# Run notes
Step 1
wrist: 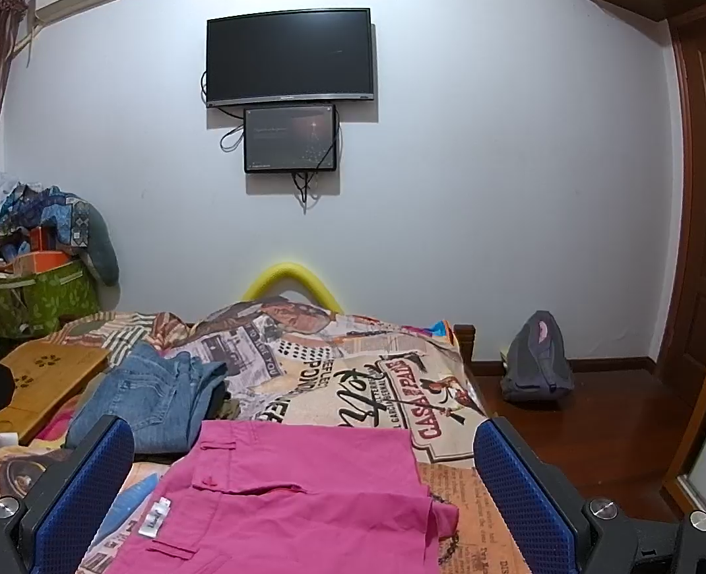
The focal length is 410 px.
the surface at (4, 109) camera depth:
1.60 m
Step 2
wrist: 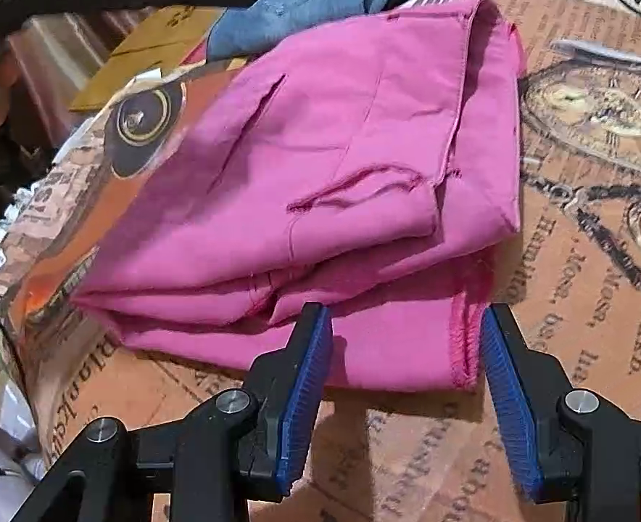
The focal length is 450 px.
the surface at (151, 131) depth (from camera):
0.42 m
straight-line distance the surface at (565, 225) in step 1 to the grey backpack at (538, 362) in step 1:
0.68 m
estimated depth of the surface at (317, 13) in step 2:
0.39 m
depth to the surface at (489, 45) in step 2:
0.19 m
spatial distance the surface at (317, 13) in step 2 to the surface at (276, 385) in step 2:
0.40 m
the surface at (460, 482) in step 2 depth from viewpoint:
0.11 m
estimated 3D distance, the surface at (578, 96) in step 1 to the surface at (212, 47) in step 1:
1.76 m
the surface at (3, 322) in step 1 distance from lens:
1.40 m
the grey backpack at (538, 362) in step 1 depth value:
1.67 m
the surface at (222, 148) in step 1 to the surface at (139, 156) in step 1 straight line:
0.43 m
